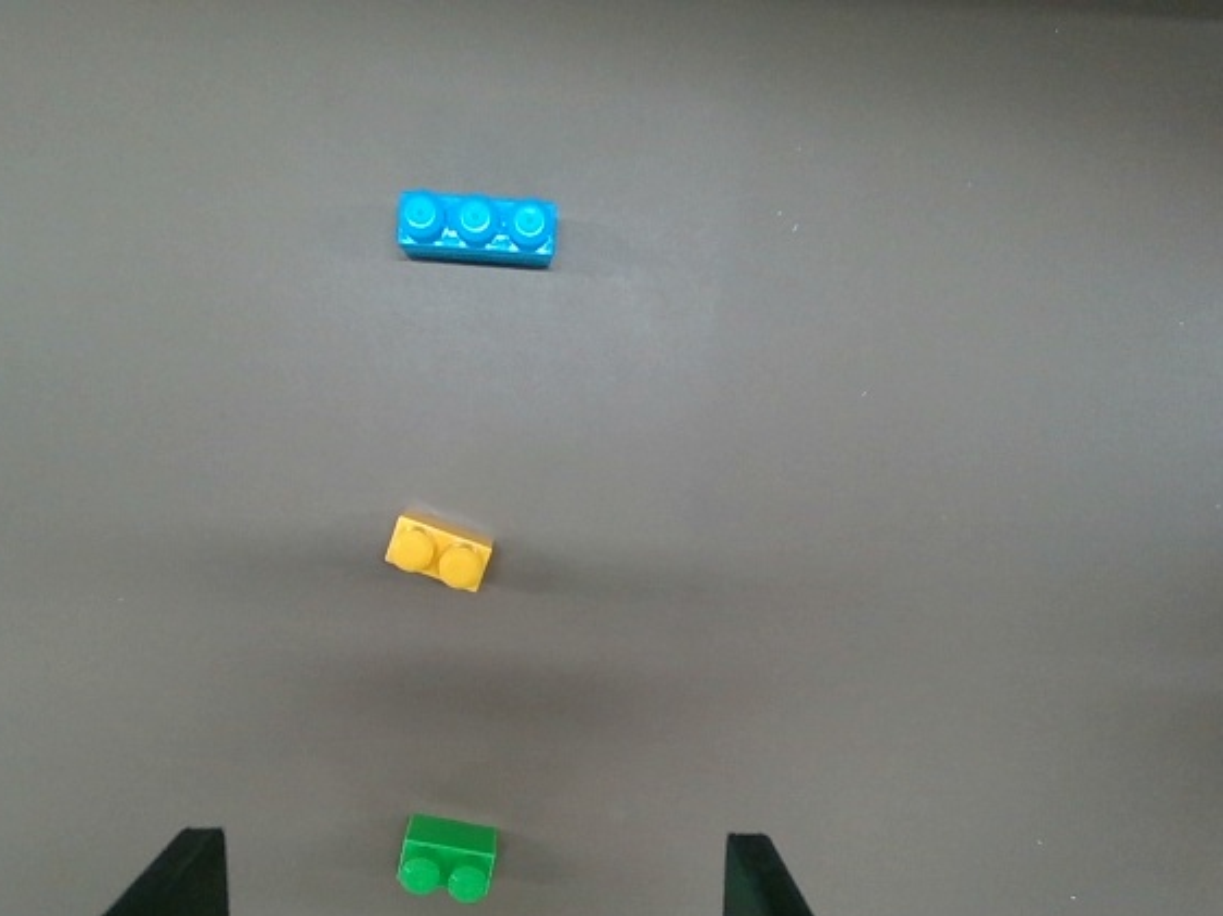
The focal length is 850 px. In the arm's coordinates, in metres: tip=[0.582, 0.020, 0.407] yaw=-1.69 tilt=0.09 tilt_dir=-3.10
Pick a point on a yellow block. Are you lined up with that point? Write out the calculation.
Yellow block: at (427, 545)
Going straight down, the gripper lands at: (508, 514)
Offset right in the image ~ -0.051 m
Offset up in the image ~ -0.011 m
Image right, in the arm's axes = (cos(yaw), sin(yaw)) = (cos(-1.69), sin(-1.69)) = (-0.119, -0.993)
Image up, in the arm's axes = (-sin(yaw), cos(yaw)) = (0.993, -0.119)
Move = offset right * image right + offset up * image up = -0.051 * (-0.119, -0.993) + (-0.011) * (0.993, -0.119) = (-0.005, 0.052) m
Target = tip + move = (0.582, 0.020) + (-0.005, 0.052) = (0.577, 0.072) m
Distance to move = sqrt((-0.005)**2 + 0.052**2) = 0.052 m
Lined up (within 0.02 m)? 0.052 >= 0.02, so no
